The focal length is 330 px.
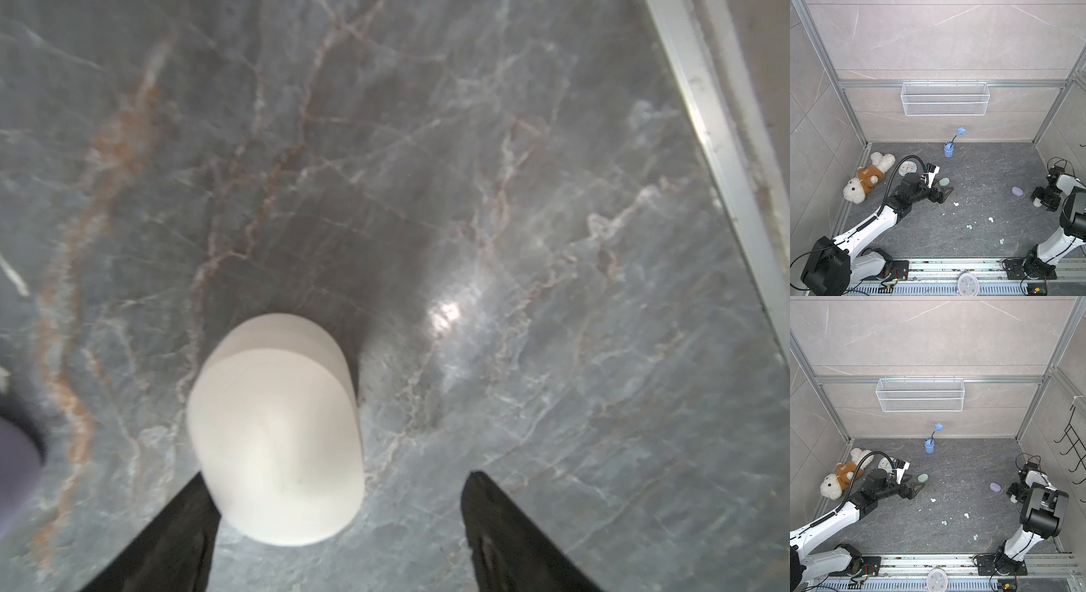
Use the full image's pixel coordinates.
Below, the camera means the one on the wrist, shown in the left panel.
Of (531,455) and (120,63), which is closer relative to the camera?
(120,63)

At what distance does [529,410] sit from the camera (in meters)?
0.118

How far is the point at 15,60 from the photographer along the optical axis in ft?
0.199

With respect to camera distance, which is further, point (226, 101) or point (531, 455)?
point (531, 455)

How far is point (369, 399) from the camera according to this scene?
10.5cm

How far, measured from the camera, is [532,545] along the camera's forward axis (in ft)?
0.226

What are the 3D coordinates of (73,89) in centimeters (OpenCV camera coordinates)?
(-7.2, -4.4, 6.5)

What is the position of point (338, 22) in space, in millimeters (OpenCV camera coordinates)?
(-13, -56, 72)

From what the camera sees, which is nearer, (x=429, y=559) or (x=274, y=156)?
(x=274, y=156)

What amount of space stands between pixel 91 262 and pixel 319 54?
0.249ft

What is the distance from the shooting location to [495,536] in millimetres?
78

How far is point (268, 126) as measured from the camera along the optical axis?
7.5cm

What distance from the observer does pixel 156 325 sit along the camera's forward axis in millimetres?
85

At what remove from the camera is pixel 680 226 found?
10.4 cm

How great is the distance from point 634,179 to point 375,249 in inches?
2.73

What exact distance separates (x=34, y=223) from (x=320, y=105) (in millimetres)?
77

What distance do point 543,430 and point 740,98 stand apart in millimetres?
98
